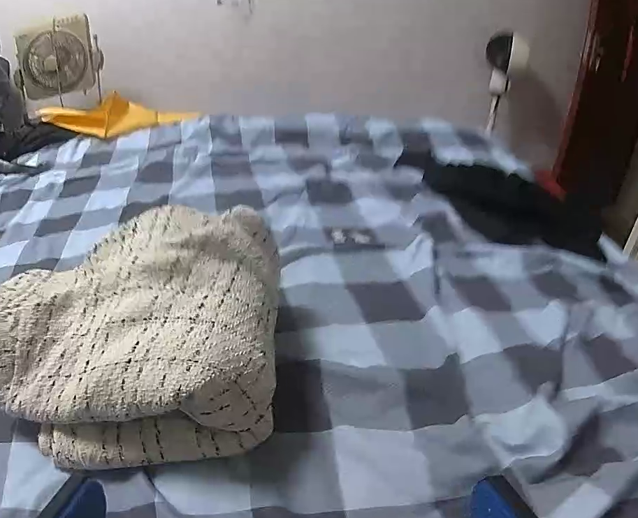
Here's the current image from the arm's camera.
Point (x=348, y=289) is how far from point (x=536, y=54) in m? Digits only.

2.33

how far away is point (x=446, y=82) from the camera in this shot
[m] Digits only.

2.13

How far off is point (x=56, y=359) from point (x=423, y=404) in m? Digits only.

0.32

For this image, determine the depth of point (x=56, y=359). [m] Digits only.

0.29

